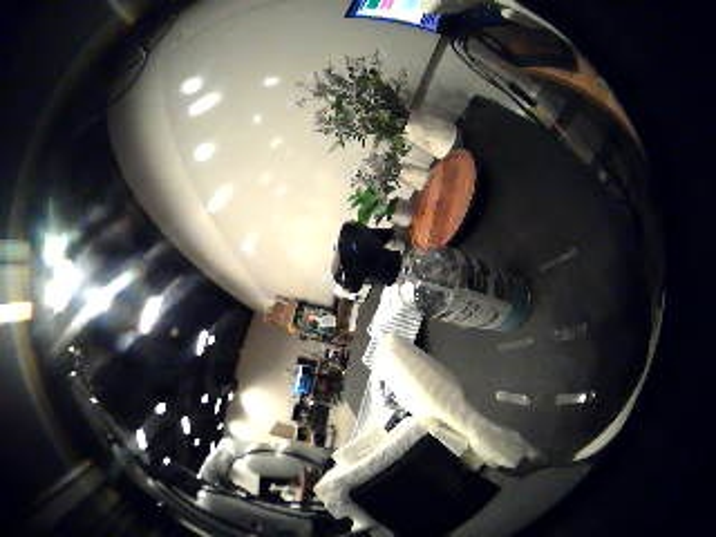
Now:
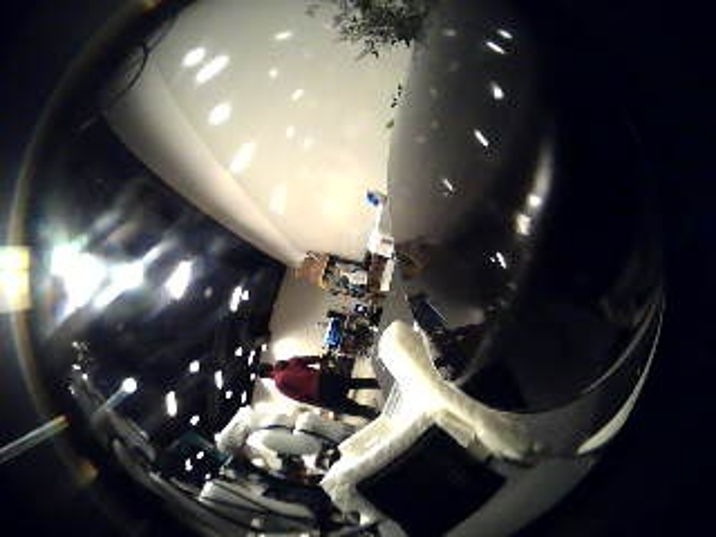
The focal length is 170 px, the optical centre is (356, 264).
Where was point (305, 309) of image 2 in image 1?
[272, 358]
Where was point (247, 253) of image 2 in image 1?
[214, 295]
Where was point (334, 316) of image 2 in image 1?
[304, 363]
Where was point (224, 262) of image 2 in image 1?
[192, 302]
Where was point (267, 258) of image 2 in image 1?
[234, 302]
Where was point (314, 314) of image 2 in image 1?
[282, 362]
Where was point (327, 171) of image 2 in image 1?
[300, 224]
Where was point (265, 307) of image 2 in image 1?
[230, 354]
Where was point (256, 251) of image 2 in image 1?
[223, 294]
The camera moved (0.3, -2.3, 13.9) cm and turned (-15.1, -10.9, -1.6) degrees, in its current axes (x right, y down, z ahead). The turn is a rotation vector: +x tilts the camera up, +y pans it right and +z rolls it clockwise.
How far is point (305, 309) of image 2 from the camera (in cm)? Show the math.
Match in image 1: (272, 358)
Lens distortion: too large to triangulate
Estimated depth ≈ 574.0 cm
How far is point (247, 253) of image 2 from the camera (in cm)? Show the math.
Match in image 1: (214, 295)
Lens distortion: too large to triangulate
Estimated depth ≈ 418.4 cm
